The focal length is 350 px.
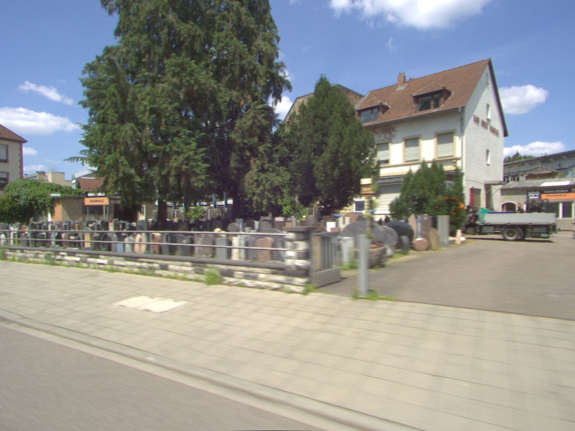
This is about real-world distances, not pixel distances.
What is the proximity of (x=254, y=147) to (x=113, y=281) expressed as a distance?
37.1 feet

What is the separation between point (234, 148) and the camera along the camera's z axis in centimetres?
1722

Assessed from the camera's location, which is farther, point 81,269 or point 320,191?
point 320,191

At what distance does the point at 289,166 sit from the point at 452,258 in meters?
9.21

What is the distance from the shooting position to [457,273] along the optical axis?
7.95m

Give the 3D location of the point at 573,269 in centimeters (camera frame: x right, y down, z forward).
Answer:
(639, 116, 821)

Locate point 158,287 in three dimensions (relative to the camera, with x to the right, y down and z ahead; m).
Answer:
(-2.63, 1.41, 7.05)

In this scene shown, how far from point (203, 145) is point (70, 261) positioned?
7051 millimetres

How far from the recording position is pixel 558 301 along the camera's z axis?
557 cm

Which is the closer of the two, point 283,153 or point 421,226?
point 421,226

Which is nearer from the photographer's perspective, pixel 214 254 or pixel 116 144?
pixel 214 254

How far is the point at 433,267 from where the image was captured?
9.00 meters

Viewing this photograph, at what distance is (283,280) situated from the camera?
6501 mm

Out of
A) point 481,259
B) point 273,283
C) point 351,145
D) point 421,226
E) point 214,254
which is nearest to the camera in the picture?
point 273,283

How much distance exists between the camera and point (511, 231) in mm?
17092

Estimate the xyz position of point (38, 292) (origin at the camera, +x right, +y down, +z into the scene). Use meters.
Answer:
(-4.95, 1.48, 6.76)

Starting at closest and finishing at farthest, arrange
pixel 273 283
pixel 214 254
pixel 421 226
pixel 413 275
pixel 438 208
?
pixel 273 283 → pixel 413 275 → pixel 214 254 → pixel 421 226 → pixel 438 208

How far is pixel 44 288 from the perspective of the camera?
7.15 metres

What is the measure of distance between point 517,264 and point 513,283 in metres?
2.62

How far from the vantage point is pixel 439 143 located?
25.0m

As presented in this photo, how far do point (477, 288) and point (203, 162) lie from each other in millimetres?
10994

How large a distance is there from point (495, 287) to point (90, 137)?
14.5 m

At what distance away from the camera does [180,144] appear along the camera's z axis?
12893 mm
